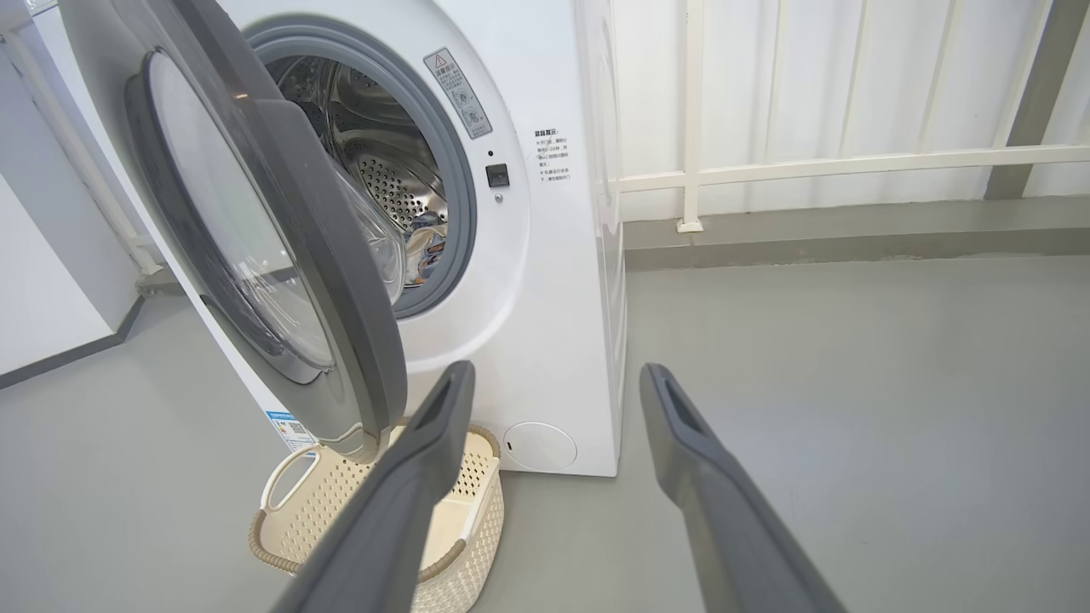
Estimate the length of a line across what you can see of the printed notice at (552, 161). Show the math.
True span ≈ 4.6 cm
Endpoints: (550, 128), (554, 181)
Apparent span = √((554 − 550)² + (181 − 128)²) = 53 px
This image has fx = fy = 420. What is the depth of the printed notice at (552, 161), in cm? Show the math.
Distance = focal length × true span ÷ apparent span = 420 × 4.6 ÷ 53 = 36.5 cm
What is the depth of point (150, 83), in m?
0.395
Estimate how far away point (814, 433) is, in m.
0.645
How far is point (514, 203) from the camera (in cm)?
43.3
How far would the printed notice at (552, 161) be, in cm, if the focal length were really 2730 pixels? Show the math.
Distance = focal length × true span ÷ apparent span = 2730 × 4.6 ÷ 53 = 236.9 cm
